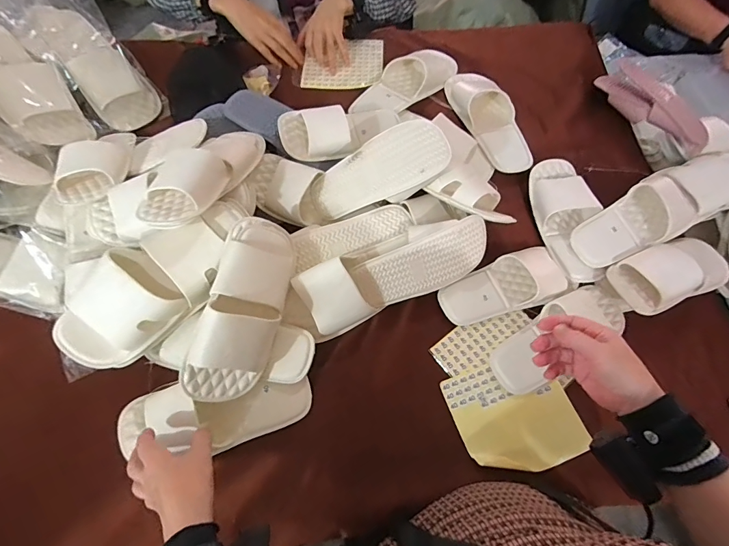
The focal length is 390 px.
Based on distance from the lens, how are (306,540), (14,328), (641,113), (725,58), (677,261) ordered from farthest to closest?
1. (725,58)
2. (641,113)
3. (14,328)
4. (677,261)
5. (306,540)

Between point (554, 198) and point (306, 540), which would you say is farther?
point (554, 198)

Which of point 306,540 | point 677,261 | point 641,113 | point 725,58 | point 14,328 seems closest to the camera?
point 306,540

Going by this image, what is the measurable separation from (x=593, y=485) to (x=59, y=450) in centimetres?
72.4

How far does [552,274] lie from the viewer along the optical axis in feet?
1.952

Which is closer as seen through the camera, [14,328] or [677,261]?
[677,261]

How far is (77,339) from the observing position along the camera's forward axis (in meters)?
0.542

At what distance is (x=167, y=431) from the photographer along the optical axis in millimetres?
500

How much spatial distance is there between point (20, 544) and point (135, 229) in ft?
1.369

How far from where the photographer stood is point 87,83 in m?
0.744

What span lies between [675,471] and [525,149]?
1.851ft

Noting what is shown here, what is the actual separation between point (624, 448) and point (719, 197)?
54.4 centimetres

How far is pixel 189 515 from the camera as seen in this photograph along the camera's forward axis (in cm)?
38.7

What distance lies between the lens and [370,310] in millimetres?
575

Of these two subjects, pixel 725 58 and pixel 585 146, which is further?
pixel 725 58

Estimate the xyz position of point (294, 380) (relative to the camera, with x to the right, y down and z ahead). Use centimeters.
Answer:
(-9.6, 15.1, 55.2)

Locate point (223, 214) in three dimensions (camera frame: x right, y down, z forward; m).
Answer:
(-0.202, -0.085, 0.577)

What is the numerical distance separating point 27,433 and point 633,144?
3.748 feet

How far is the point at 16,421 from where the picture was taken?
22.44 inches

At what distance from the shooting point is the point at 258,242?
1.783 ft

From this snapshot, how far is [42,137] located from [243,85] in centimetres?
34.7

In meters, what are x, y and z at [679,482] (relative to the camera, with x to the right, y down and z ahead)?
(0.305, 0.203, 0.350)

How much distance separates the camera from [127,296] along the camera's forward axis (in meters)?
0.504
